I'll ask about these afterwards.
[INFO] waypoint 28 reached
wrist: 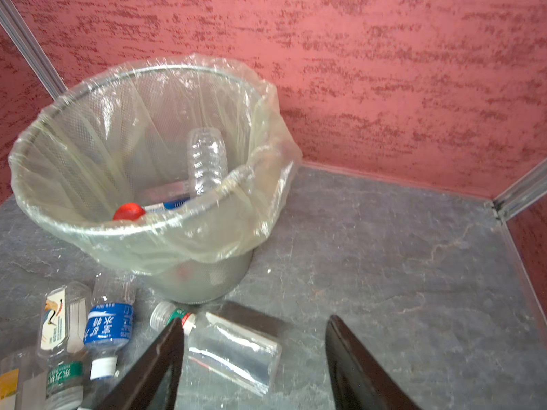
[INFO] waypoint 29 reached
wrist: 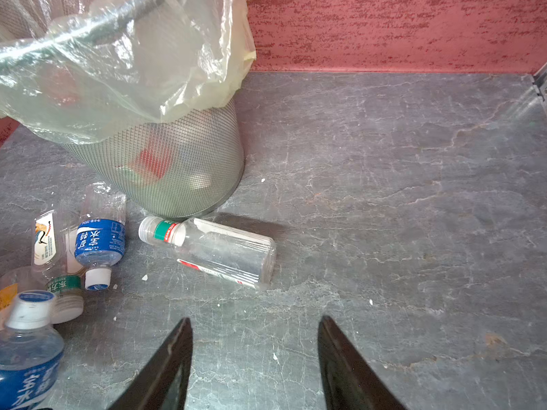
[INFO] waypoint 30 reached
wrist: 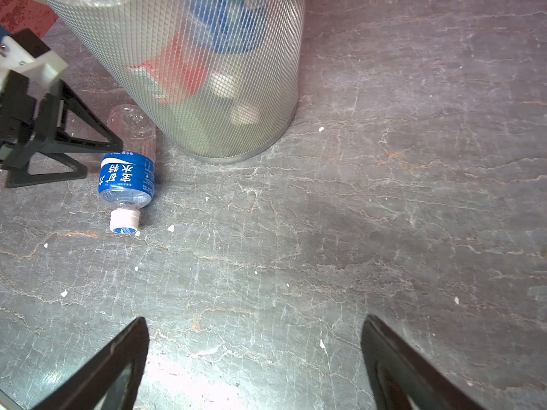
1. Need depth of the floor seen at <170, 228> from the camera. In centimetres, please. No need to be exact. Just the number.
30
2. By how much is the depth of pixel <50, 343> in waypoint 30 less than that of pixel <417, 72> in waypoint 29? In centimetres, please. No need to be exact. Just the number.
24
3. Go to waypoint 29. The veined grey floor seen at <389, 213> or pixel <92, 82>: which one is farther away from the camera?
veined grey floor seen at <389, 213>
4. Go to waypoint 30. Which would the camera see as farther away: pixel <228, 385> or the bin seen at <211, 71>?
pixel <228, 385>
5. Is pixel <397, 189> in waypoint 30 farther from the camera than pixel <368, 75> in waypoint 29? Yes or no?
no
